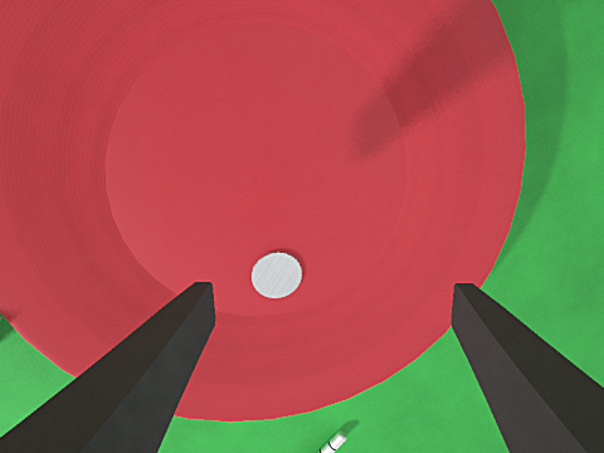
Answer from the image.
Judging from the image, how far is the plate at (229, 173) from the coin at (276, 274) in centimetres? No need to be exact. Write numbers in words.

Five centimetres.

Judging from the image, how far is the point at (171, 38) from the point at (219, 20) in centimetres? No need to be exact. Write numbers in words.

Two centimetres.

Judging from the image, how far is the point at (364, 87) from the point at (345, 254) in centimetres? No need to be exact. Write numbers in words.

Eight centimetres.

